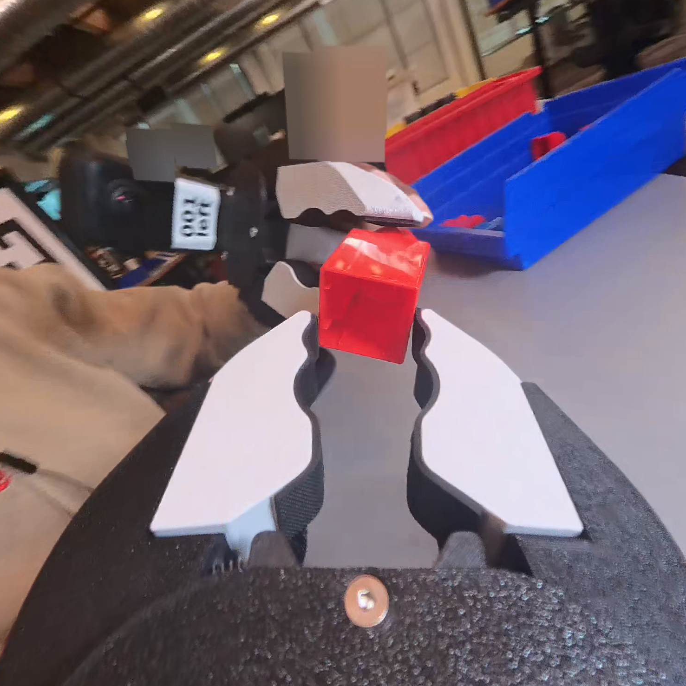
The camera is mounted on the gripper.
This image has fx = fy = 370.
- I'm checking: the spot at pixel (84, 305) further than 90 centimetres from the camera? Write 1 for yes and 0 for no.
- 0
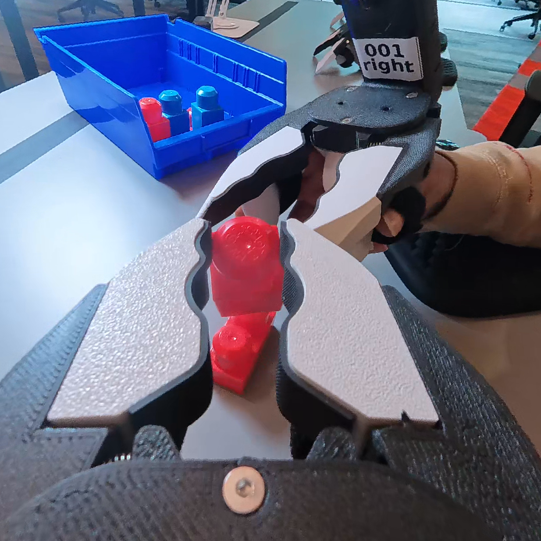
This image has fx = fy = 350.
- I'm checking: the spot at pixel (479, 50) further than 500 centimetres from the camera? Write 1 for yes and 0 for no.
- 0
